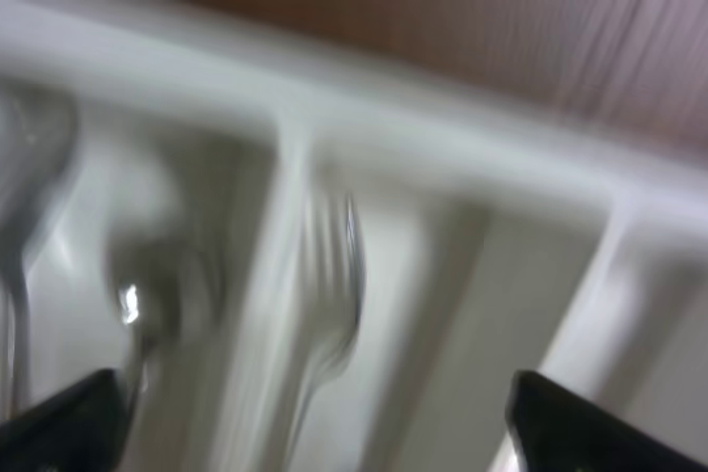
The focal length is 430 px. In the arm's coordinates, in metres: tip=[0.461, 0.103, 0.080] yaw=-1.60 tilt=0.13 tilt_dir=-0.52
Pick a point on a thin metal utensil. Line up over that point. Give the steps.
Thin metal utensil: pixel (334, 257)
Spot straight below the gripper: (300, 255)
Offset right in the picture ≈ 0.014 m
Offset up in the picture ≈ -0.002 m
Picture right, in the arm's axes = (cos(yaw), sin(yaw)) = (cos(-1.60), sin(-1.60)) = (-0.029, -1.000)
Picture up, in the arm's axes = (-sin(yaw), cos(yaw)) = (1.000, -0.029)
Move = offset right · picture right + offset up · picture up = 0.014 · (-0.029, -1.000) + (-0.002) · (1.000, -0.029) = (-0.002, -0.014) m
New position = tip + move = (0.461, 0.103) + (-0.002, -0.014) = (0.459, 0.089) m
Distance to move = √((-0.002)² + (-0.014)²) = 0.014 m
Already lined up (within 0.02 m)? 0.014 < 0.02, so yes
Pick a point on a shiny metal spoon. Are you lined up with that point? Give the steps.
Shiny metal spoon: pixel (5, 184)
Spot straight below the gripper: (300, 255)
Offset right in the picture ≈ -0.105 m
Offset up in the picture ≈ 0.032 m
Picture right, in the arm's axes = (cos(yaw), sin(yaw)) = (cos(-1.60), sin(-1.60)) = (-0.029, -1.000)
Picture up, in the arm's axes = (-sin(yaw), cos(yaw)) = (1.000, -0.029)
Move = offset right · picture right + offset up · picture up = -0.105 · (-0.029, -1.000) + 0.032 · (1.000, -0.029) = (0.035, 0.104) m
New position = tip + move = (0.461, 0.103) + (0.035, 0.104) = (0.496, 0.207) m
Distance to move = √(0.035² + 0.104²) = 0.110 m
Lined up (within 0.02 m)? 0.110 ≥ 0.02, so no
